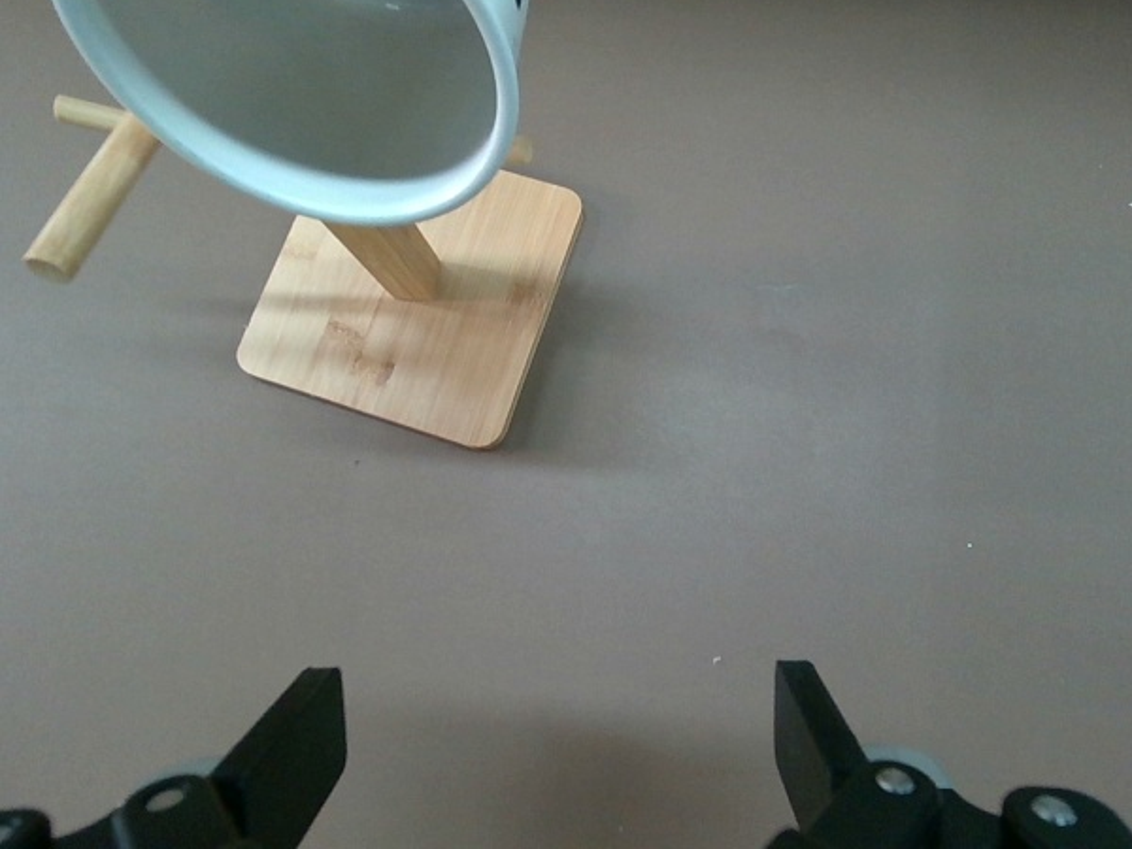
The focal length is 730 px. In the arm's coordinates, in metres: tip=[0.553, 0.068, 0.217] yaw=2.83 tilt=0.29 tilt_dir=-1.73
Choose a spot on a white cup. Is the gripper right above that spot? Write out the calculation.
White cup: at (336, 80)
Going straight down, the gripper lands at: (612, 606)
Gap right in the picture ≈ -0.063 m
Gap up in the picture ≈ 0.156 m
Picture right, in the arm's axes = (cos(yaw), sin(yaw)) = (cos(2.83), sin(2.83)) = (-0.952, 0.307)
Picture up, in the arm's axes = (-sin(yaw), cos(yaw)) = (-0.307, -0.952)
Move = gap right × picture right + gap up × picture up = -0.063 × (-0.952, 0.307) + 0.156 × (-0.307, -0.952) = (0.012, -0.168) m
Goal = tip + move = (0.553, 0.068) + (0.012, -0.168) = (0.565, -0.100) m
Distance to move = √(0.012² + (-0.168)²) = 0.168 m
Lined up (within 0.02 m)? 0.168 ≥ 0.02, so no
